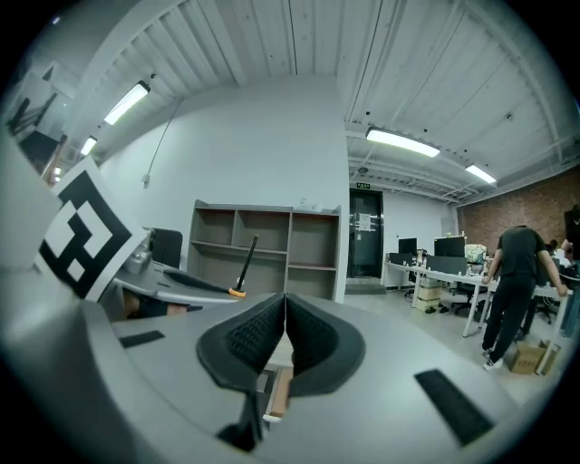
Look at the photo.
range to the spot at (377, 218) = 11 feet
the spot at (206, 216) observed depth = 3 feet
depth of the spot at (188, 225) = 3 feet
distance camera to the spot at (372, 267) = 11 feet
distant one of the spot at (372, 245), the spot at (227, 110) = The spot at (372, 245)
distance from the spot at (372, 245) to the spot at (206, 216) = 12 feet
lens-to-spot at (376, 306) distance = 7 feet
